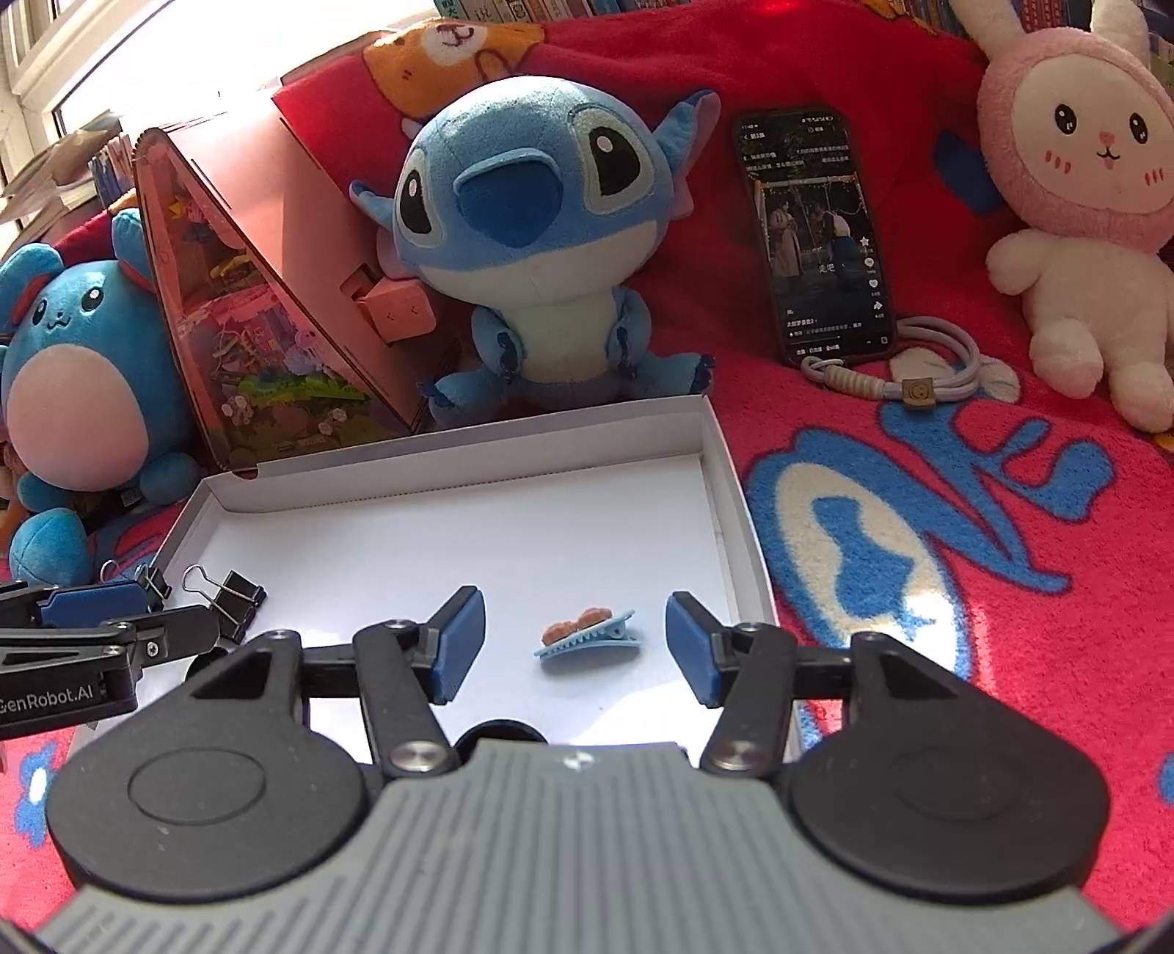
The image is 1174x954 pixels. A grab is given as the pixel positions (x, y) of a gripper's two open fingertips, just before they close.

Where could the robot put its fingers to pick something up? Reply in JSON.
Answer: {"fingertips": [[584, 600], [590, 679]]}

